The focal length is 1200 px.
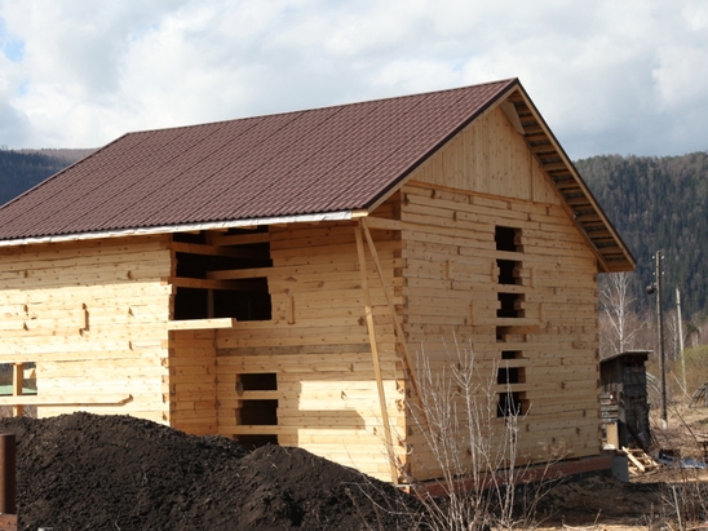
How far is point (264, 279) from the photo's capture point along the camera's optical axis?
893 inches

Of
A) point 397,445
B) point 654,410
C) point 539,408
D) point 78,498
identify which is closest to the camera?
point 78,498

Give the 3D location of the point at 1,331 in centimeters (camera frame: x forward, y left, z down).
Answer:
(2291, 667, 125)

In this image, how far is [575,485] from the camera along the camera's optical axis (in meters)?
23.5

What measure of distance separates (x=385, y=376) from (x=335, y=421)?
1.33 metres

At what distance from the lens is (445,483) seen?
19.4 meters

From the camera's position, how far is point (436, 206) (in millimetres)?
20699

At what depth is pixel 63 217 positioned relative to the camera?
2235cm

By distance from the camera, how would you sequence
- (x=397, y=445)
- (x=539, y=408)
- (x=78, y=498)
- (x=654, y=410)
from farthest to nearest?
1. (x=654, y=410)
2. (x=539, y=408)
3. (x=397, y=445)
4. (x=78, y=498)

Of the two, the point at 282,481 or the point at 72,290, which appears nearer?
the point at 282,481

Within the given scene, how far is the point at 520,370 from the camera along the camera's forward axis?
2305 centimetres

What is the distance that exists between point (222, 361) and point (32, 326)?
12.5 feet

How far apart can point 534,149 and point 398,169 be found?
559 cm

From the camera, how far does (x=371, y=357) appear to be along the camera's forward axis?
774 inches

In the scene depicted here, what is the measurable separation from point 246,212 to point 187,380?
144 inches

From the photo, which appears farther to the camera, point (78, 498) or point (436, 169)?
point (436, 169)

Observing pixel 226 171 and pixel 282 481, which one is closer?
pixel 282 481

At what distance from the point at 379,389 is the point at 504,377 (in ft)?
16.1

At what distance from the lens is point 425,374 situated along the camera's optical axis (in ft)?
64.5

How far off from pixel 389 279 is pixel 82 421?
18.7ft

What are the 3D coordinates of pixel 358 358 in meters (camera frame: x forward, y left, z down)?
(19.81, -0.07, 1.53)

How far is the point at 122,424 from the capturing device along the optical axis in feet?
53.1

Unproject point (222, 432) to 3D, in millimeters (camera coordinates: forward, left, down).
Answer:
(21445, 2333, 2966)
